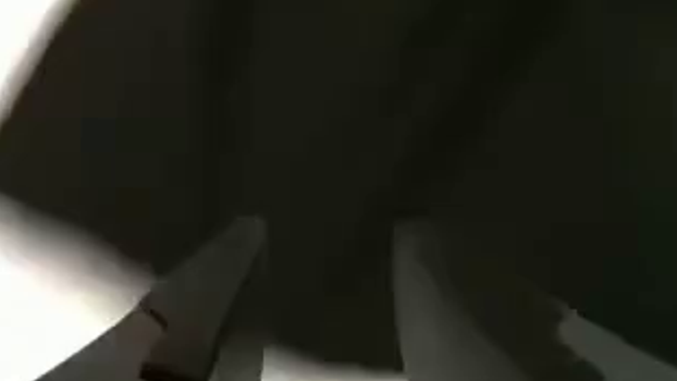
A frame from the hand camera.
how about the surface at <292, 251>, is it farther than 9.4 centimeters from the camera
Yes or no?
Yes

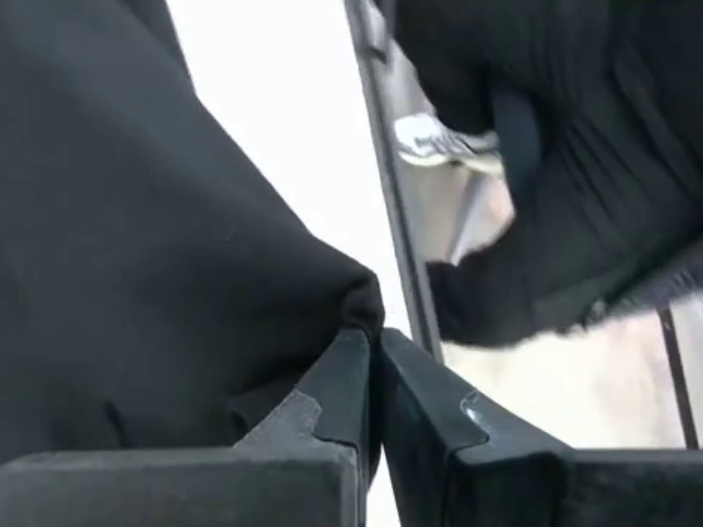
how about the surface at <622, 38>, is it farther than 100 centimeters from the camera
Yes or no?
No

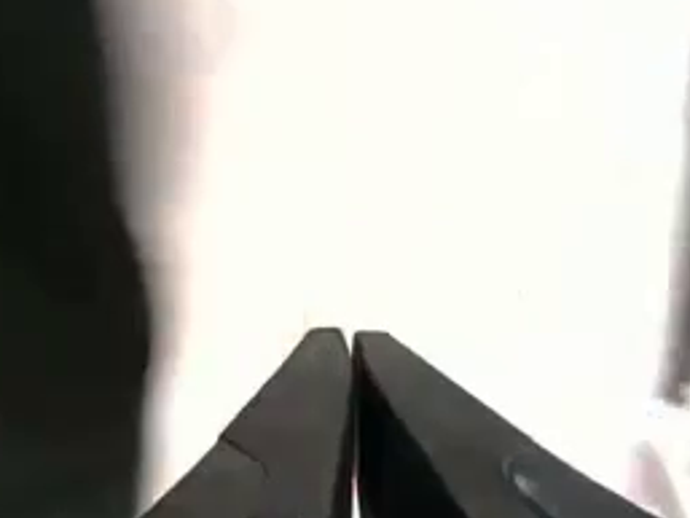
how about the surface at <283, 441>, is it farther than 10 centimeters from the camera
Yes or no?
No

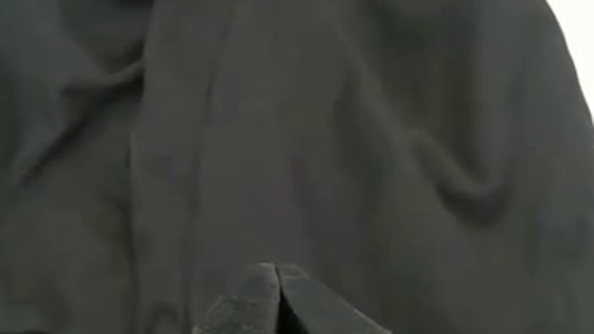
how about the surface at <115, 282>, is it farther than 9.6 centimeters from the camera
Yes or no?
Yes

